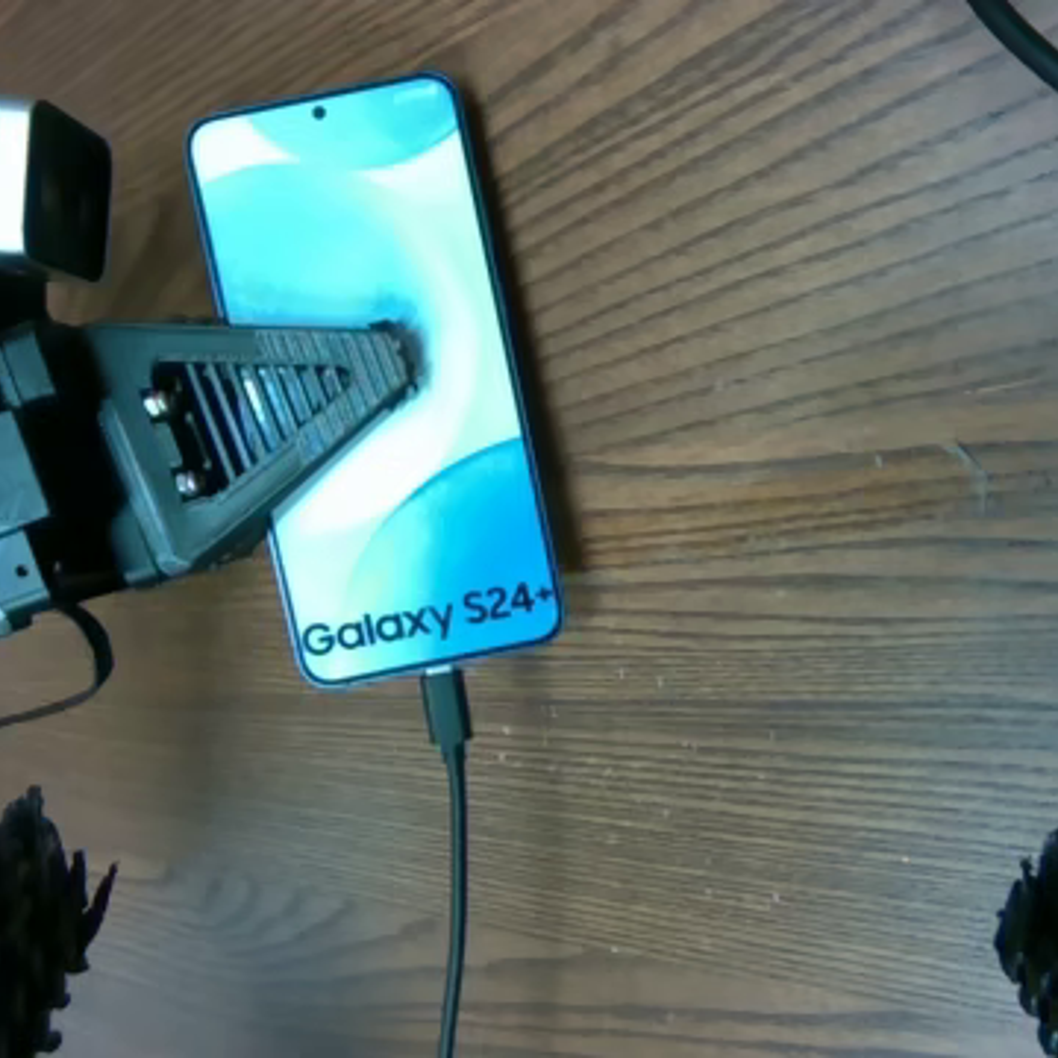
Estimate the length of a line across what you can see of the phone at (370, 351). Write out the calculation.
Actual span ≈ 16.4 cm
Endpoints: (319, 94), (433, 664)
Span in the image = sqrt((433 - 319)^2 + (664 - 94)^2) = 581 px
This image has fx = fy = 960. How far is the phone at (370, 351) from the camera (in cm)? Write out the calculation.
Distance from the camera = focal length * actual span / span in the image = 960 * 16.4 / 581 = 27.1 cm
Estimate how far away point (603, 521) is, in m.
0.28
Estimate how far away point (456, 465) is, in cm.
27.3
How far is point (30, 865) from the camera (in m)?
0.08
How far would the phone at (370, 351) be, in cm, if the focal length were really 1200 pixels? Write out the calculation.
Distance from the camera = focal length * actual span / span in the image = 1200 * 16.4 / 581 = 33.9 cm
